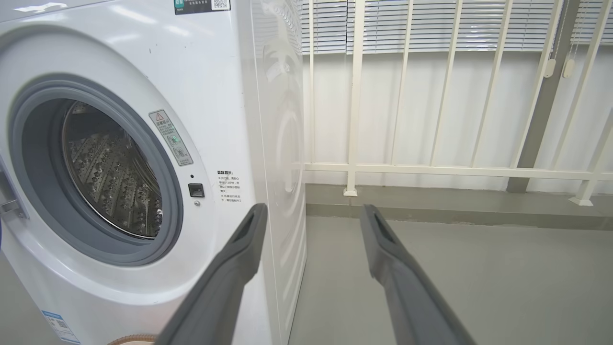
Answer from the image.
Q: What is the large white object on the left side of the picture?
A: It is a front-loading washing machine.
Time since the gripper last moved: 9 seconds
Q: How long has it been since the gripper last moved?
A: It has been 9 seconds since the gripper last moved.
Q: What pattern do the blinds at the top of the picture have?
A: Thin horizontal slats
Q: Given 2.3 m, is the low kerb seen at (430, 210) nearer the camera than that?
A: Yes.
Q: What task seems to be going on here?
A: Possibly loading, unloading or closing a laundry appliance
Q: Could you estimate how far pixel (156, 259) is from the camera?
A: Approx. 0.441 m.
